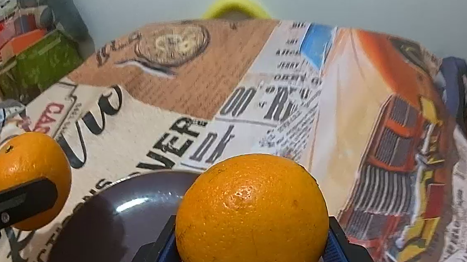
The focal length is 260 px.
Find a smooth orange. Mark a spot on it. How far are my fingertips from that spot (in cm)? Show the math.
Where the fingertips would meet: at (253, 229), depth ≈ 12.9 cm
Smooth orange: at (252, 223), depth ≈ 8.6 cm
Ahead = object depth − fingertip depth = 8.6 − 12.9 = -4.3 cm
Right of the fingertips ≈ -0.1 cm
Down from the fingertips ≈ -1.4 cm
Total distance = √(ahead² + right² + down²) = √((-4.3)² + (-0.1)² + (-1.4)²) = 4.5 cm
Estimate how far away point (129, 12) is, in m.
1.064
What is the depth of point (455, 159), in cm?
23.1
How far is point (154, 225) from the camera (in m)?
0.190
